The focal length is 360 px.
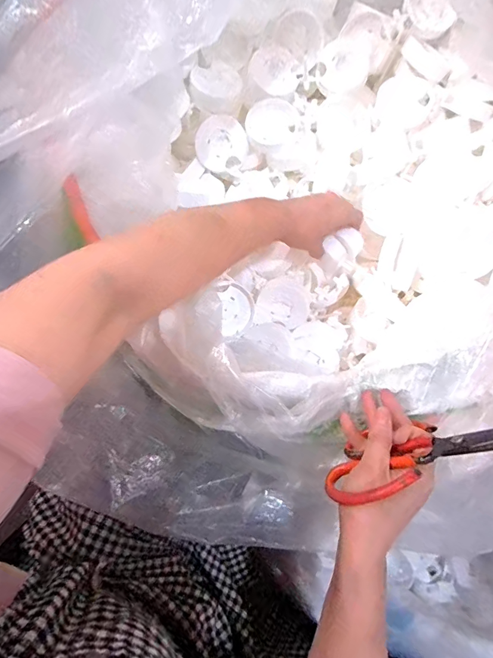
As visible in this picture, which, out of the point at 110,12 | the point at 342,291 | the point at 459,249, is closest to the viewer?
the point at 110,12

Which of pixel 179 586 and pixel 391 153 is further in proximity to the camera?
pixel 391 153

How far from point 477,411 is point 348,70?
1.619 feet

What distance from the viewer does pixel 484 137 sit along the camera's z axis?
48.5 cm

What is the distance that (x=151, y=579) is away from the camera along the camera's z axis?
41.7cm

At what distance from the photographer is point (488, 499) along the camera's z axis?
13.69 inches

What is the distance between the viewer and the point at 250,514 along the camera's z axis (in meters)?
0.407

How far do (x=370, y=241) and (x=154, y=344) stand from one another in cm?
39.1

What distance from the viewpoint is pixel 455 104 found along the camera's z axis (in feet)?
1.661

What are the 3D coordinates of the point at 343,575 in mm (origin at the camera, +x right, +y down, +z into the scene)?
(77, 197, 288)

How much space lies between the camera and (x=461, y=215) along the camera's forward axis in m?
0.490

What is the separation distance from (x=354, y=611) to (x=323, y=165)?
20.51 inches

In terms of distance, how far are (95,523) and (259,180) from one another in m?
0.484

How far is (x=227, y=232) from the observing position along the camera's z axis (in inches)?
12.92

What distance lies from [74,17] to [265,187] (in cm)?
29.1

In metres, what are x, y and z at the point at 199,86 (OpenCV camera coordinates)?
(-0.066, -0.339, 0.506)

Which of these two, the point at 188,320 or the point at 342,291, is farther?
the point at 342,291

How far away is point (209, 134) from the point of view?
50.2cm

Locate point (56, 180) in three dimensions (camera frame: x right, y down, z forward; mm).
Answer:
(-185, -145, 352)

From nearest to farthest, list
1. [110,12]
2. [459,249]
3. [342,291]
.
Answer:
[110,12] < [459,249] < [342,291]

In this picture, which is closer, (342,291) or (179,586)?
(179,586)

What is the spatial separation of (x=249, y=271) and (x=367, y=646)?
0.407 m

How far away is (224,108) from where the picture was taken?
53.2 cm
